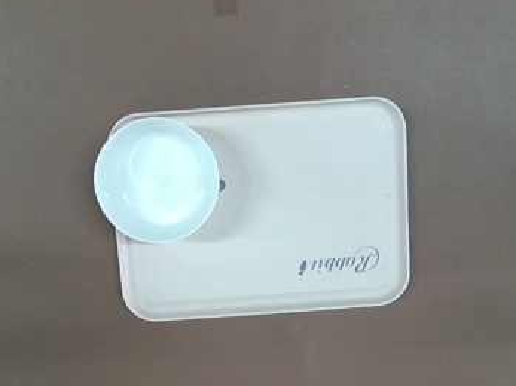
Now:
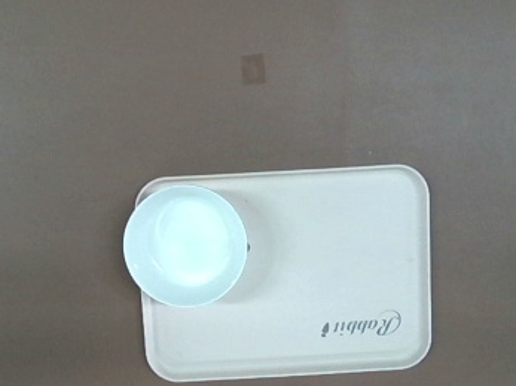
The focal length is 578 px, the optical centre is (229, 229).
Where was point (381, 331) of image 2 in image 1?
[359, 268]
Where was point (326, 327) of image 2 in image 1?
[303, 264]
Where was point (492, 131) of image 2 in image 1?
[471, 61]
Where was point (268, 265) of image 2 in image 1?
[244, 202]
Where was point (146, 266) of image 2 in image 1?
[119, 203]
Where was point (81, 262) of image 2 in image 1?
[55, 201]
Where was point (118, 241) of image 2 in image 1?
[90, 178]
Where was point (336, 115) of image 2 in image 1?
[311, 46]
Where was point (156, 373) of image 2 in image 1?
[134, 313]
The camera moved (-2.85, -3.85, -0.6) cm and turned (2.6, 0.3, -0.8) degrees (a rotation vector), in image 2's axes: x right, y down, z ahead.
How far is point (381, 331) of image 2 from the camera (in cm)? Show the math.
Same point in image 1: (359, 268)
Lens distortion: small
Corrected for the turn = (359, 268) rotated by (-2.6, -0.3, 0.8) degrees = (356, 296)
Parallax in y = 296 − 331 = -35 px
Pixels from centre = 296 − 229 = 67 px
Depth = (focal length × move down − pixels from centre × move ahead) ÷ parallax = (578 × (-3.85) − 67 × (-0.6)) ÷ (-35) = (-2225.3 − (-40.2)) ÷ (-35) = -2185.1 ÷ (-35) = 62.4 cm
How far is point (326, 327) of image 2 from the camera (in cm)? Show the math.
Same point in image 1: (303, 264)
Lens distortion: small
Corrected for the turn = (303, 264) rotated by (-2.6, -0.3, 0.8) degrees = (300, 291)
Parallax in y = 291 − 327 = -36 px
Pixels from centre = 291 − 229 = 62 px
Depth = (focal length × move down − pixels from centre × move ahead) ÷ parallax = (578 × (-3.85) − 62 × (-0.6)) ÷ (-36) = (-2225.3 − (-37.2)) ÷ (-36) = -2188.1 ÷ (-36) = 60.8 cm
